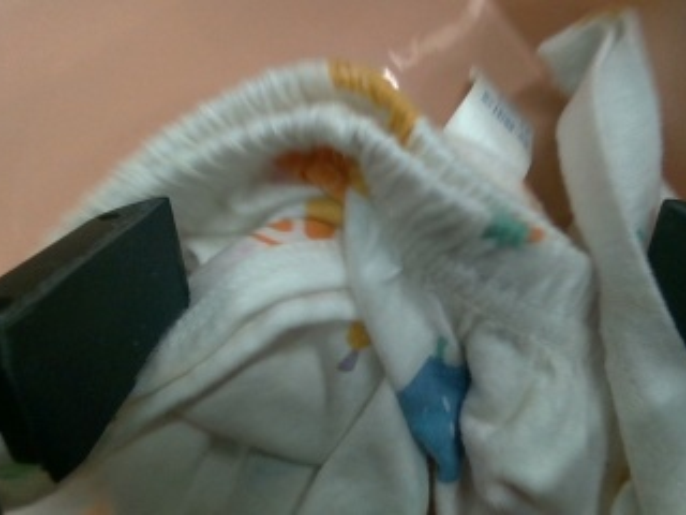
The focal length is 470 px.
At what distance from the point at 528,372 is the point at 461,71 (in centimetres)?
7.7

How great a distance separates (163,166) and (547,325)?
0.071 m

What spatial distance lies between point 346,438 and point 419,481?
0.018m

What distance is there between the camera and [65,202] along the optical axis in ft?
0.366

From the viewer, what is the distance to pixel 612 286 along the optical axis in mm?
76

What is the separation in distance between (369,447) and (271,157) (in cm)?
5.9

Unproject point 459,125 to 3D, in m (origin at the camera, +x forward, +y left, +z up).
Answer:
(0.092, -0.024, 0.026)

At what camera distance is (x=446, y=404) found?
0.091 meters

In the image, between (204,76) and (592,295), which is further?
(204,76)

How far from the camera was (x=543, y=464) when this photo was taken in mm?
83

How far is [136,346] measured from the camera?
73 mm

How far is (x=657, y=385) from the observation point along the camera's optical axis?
6.7 cm

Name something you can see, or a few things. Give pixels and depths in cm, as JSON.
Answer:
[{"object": "cloth", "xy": [384, 355], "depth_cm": 9.1}, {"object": "sewn-in label", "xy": [491, 114], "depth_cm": 9.4}]

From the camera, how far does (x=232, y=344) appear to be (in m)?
0.079

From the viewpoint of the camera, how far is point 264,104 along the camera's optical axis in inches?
2.99

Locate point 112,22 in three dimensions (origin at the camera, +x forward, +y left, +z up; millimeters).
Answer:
(114, 54, 56)

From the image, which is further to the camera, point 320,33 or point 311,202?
point 320,33
